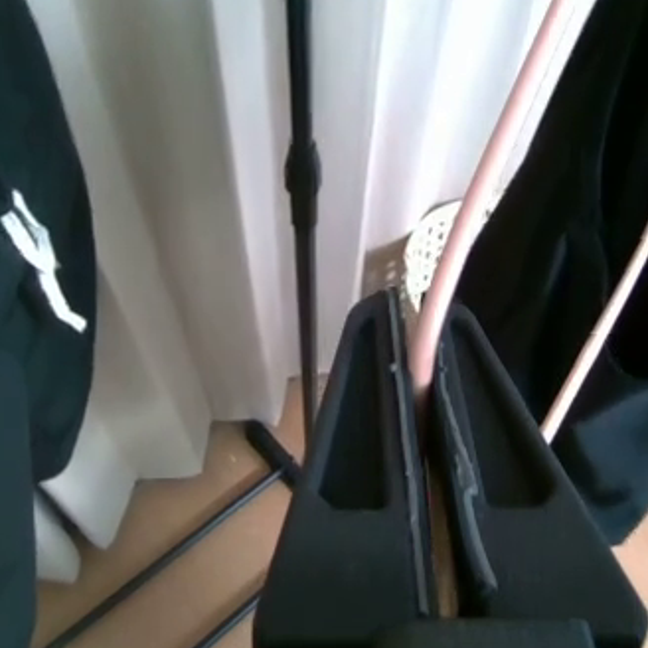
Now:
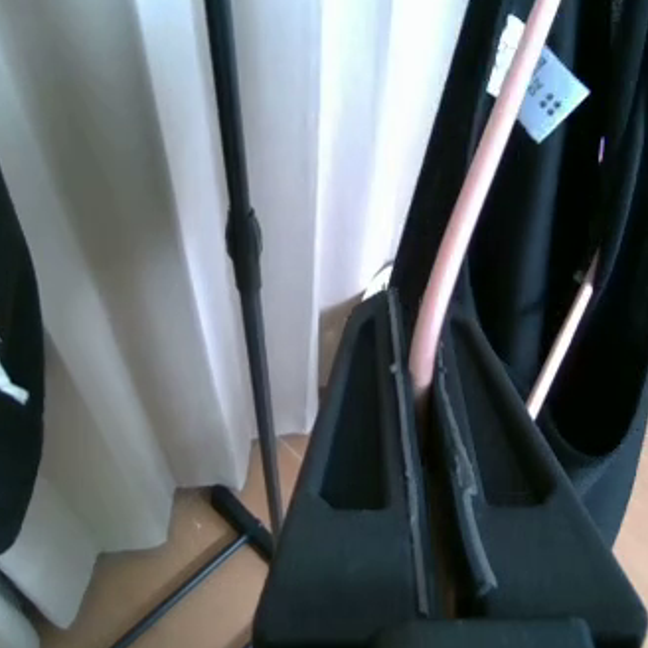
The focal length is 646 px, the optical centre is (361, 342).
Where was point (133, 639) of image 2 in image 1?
[166, 563]
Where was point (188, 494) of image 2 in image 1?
[224, 428]
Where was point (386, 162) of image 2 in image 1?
[445, 99]
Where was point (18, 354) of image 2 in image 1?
[77, 281]
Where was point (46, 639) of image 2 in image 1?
[86, 558]
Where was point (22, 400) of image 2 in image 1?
[79, 328]
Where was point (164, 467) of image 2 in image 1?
[203, 400]
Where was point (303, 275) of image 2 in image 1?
[351, 214]
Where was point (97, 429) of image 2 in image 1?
[141, 360]
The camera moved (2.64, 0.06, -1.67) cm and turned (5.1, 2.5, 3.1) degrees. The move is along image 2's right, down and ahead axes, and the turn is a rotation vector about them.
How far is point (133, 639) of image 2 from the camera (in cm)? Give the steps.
Match in image 1: (166, 563)
Lens distortion: small
Corrected for the turn = (166, 563) rotated by (-5.1, -2.5, -3.1) degrees = (142, 645)
Parallax in x = 142 - 133 = 9 px, too small to triangulate
Depth by eye: about 112.5 cm
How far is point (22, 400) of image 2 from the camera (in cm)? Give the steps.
Match in image 1: (79, 328)
Lens distortion: small
Corrected for the turn = (79, 328) rotated by (-5.1, -2.5, -3.1) degrees = (45, 402)
Parallax in x = 45 - 22 = 23 px
Pixels from centre = 45 - 361 = -316 px
Depth = (focal length * move right - pixels from centre * move ahead) / parallax = (646 * 2.64 - (-316) * (-1.67)) / 23 = (1705.44 - 527.72) / 23 = 1177.72 / 23 = 51.2 cm
